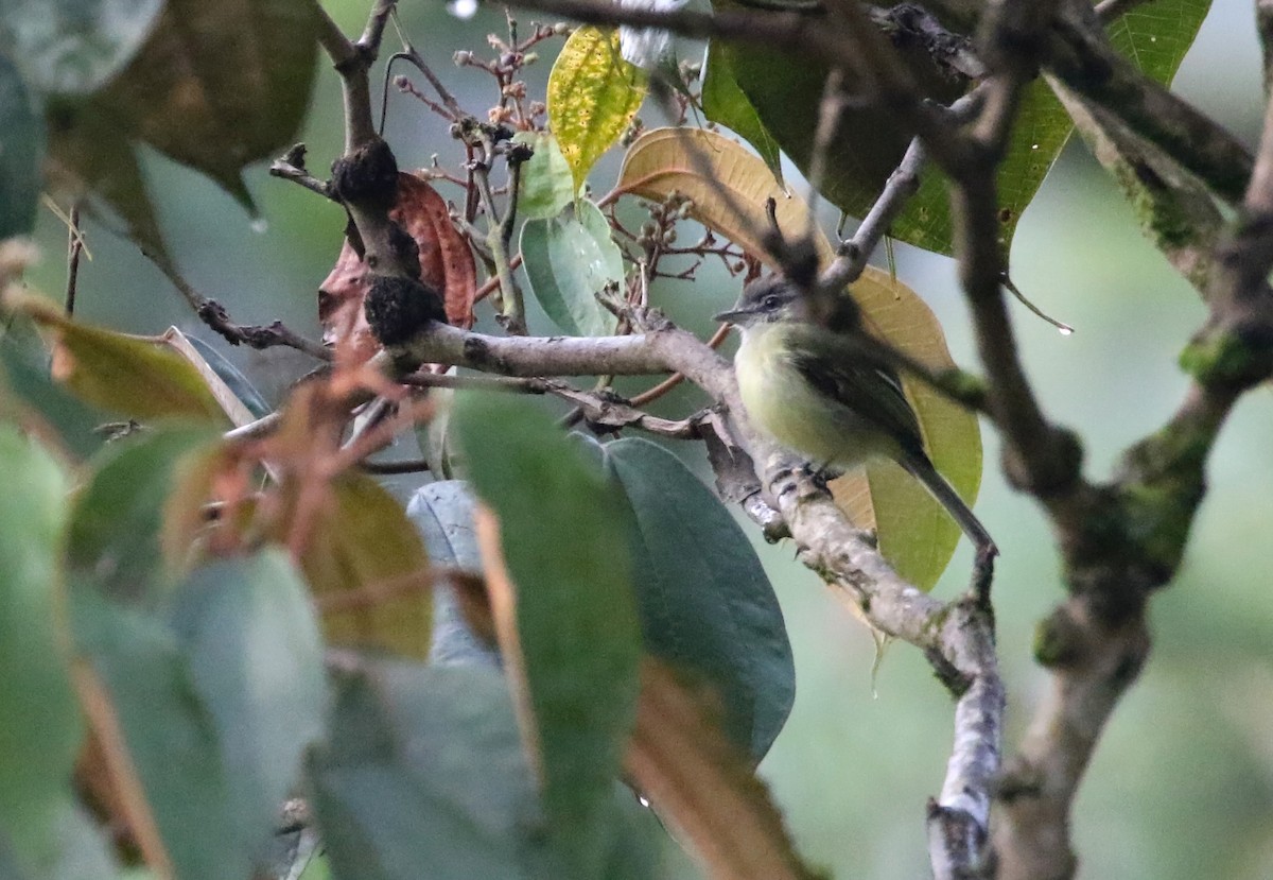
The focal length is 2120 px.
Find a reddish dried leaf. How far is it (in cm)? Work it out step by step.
Location: (433, 272)
Endpoints: (324, 340), (453, 224)
Span in pixels = sqrt((453 - 324)^2 + (340 - 224)^2) = 173 px
Actual span ≈ 5.2 cm
Depth = focal length * actual span / span in pixels = 2120 * 5.2 / 173 = 63.7 cm
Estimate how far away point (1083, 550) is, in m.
0.399
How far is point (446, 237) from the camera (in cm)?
63.3
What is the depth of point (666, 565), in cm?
52.3
